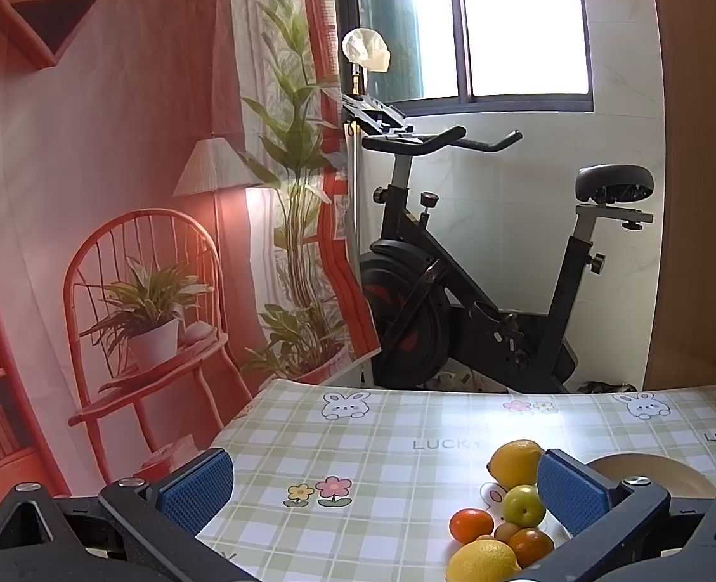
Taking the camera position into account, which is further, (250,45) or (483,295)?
(483,295)

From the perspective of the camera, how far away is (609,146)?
3.967 ft

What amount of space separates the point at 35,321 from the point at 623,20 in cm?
164.2

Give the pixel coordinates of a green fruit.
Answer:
[522, 504]

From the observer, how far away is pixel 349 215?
56.34 inches

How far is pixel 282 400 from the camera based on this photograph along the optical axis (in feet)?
2.361

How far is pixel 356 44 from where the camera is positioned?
1668 millimetres

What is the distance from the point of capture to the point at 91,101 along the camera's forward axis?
75.1cm

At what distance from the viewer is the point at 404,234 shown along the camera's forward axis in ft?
4.668

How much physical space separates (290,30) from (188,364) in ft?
2.927

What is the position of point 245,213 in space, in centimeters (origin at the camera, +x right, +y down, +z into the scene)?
(-27.0, -18.9, 110.9)

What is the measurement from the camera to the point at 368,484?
1.670ft

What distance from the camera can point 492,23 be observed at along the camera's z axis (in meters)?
1.456

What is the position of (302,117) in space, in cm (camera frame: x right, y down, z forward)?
(-14.9, -46.4, 120.5)

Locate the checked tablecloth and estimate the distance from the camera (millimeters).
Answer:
[366,522], 449 millimeters

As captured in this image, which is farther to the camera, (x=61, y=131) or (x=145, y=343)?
(x=145, y=343)

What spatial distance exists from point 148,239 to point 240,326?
0.353 m

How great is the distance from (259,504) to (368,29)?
5.674ft

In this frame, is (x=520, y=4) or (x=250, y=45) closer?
(x=250, y=45)
